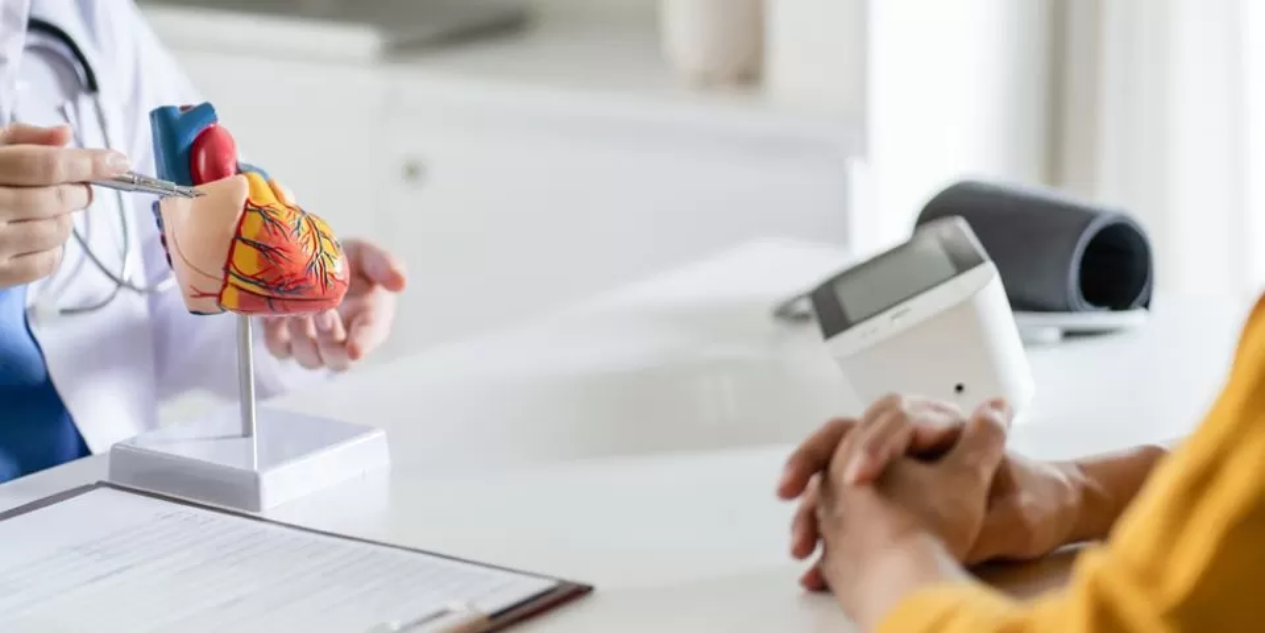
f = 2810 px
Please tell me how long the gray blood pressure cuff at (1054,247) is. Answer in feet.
about 0.5 feet

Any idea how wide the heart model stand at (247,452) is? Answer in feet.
about 0.4 feet

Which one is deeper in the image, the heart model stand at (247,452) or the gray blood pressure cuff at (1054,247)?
the gray blood pressure cuff

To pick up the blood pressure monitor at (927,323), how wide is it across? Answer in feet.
about 0.4 feet

